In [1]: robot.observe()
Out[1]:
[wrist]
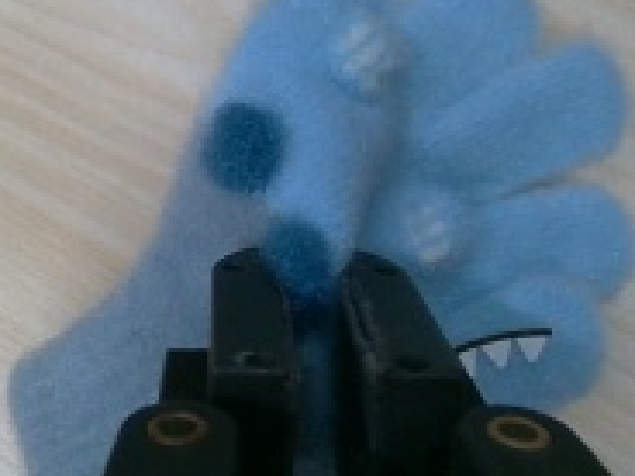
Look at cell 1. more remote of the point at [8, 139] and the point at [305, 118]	point at [8, 139]
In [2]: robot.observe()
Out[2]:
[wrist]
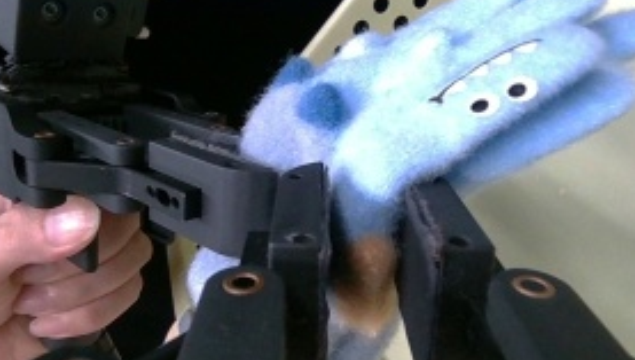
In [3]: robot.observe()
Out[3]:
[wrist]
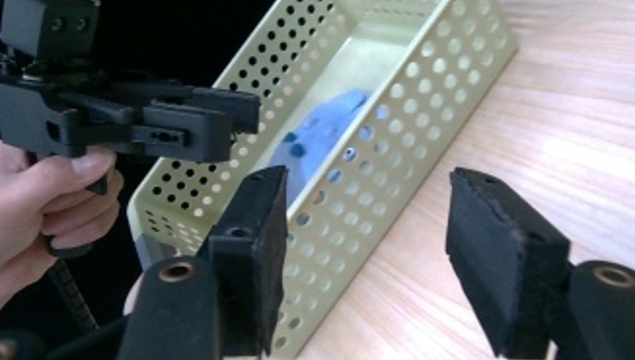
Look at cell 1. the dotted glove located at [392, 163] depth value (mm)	95
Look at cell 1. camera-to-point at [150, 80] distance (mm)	158
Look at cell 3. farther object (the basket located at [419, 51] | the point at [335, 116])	point at [335, 116]
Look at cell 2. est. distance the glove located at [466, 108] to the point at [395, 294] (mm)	49
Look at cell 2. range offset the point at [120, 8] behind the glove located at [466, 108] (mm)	109
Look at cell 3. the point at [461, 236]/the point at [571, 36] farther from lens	point at [571, 36]
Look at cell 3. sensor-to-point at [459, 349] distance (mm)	219
